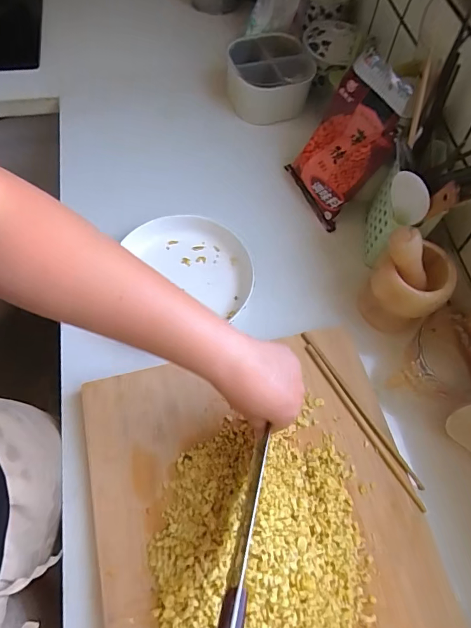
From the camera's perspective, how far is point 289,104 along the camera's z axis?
0.74m

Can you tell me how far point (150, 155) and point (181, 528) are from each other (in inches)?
27.78

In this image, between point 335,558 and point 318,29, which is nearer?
point 335,558

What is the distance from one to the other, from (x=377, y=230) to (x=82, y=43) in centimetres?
100.6

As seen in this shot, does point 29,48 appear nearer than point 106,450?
No

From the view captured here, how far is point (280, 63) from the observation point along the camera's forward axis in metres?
0.71

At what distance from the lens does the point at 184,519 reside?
441mm

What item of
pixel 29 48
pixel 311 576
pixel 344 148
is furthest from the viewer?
pixel 29 48

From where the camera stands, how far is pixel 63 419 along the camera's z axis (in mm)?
510

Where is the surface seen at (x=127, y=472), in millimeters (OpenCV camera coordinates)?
(-128, 188, 474)

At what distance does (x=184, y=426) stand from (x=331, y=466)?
0.18 metres

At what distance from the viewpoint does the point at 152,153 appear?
83.6cm

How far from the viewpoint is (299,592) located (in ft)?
1.33

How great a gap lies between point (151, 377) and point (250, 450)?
0.15m

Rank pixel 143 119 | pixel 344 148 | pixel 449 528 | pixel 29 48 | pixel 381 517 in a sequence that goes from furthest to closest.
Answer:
pixel 29 48
pixel 143 119
pixel 344 148
pixel 449 528
pixel 381 517

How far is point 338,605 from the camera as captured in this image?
0.41m

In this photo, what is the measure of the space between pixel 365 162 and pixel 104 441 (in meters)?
0.52

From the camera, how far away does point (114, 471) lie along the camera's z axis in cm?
47.5

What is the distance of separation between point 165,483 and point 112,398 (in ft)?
0.40

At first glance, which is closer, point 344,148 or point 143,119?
point 344,148

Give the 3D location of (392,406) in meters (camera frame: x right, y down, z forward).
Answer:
(0.215, 0.126, 0.547)

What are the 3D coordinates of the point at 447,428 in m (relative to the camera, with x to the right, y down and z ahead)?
(0.267, 0.144, 0.502)

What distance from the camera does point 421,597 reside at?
16.78 inches
